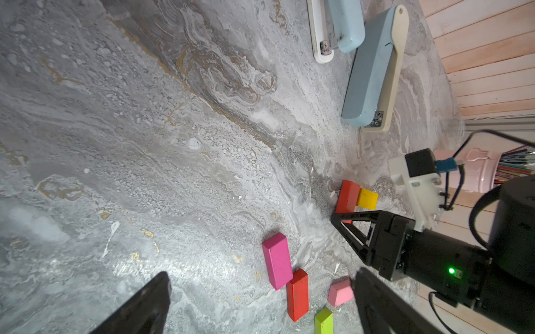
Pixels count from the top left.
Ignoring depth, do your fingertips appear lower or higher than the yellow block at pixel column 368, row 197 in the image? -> Lower.
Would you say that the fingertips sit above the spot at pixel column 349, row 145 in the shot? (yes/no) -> No.
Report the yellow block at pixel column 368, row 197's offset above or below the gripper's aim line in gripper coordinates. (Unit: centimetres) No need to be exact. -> 9 centimetres down.
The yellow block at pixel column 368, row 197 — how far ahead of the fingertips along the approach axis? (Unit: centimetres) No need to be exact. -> Roughly 20 centimetres.
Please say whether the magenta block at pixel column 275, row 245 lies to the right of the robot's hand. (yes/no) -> Yes.
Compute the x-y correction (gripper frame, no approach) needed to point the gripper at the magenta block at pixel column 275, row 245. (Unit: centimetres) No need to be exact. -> 2 centimetres to the right, then 8 centimetres down.
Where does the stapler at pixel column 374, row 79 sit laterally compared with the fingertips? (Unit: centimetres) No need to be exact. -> 14 centimetres to the right.
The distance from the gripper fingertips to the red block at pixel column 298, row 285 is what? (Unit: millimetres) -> Roughly 186 millimetres.
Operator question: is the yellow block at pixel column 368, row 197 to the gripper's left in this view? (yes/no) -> No.
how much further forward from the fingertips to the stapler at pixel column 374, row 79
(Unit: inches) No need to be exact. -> Roughly 8 inches.
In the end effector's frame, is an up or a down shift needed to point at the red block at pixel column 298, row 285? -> Down.
